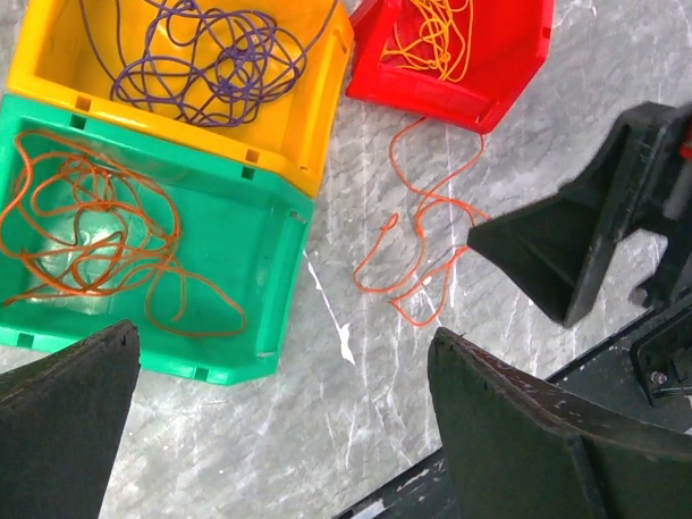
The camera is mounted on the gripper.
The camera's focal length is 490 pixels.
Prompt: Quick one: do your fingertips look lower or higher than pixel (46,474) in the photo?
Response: Higher

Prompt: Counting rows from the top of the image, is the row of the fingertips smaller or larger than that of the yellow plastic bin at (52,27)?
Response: Larger

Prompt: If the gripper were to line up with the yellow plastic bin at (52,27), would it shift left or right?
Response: Left

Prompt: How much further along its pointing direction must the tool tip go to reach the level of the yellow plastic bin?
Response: ~16.7 centimetres

